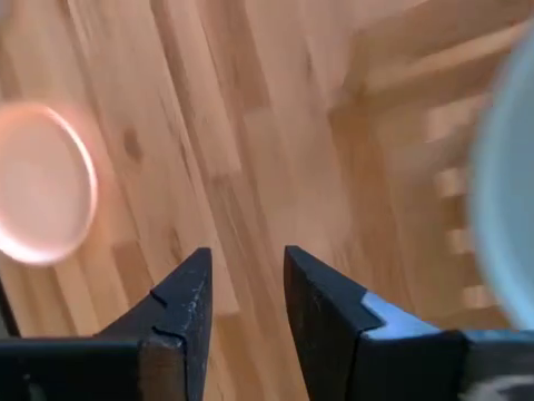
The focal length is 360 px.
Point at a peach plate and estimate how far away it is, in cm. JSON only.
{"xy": [30, 183], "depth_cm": 43.3}
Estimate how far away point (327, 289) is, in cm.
7.7
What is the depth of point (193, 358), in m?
0.065
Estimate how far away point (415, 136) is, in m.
0.306
